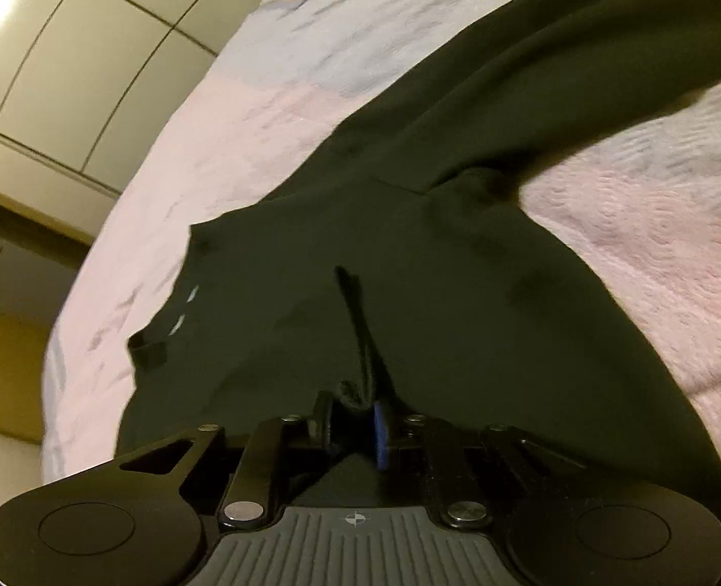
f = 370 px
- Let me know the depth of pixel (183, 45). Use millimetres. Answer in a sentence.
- The depth of pixel (183, 45) is 1346 mm.
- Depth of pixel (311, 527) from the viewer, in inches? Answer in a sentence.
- The camera is separated from pixel (311, 527) by 2.1 in.
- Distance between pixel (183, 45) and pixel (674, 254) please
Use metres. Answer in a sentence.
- The distance of pixel (183, 45) from pixel (674, 254) is about 1.921 m.
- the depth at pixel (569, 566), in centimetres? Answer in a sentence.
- The range from the camera to pixel (569, 566) is 3.9 cm.
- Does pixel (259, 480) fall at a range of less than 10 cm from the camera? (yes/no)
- Yes
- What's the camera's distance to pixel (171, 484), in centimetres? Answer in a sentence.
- The z-distance from the camera to pixel (171, 484) is 6.0 cm.
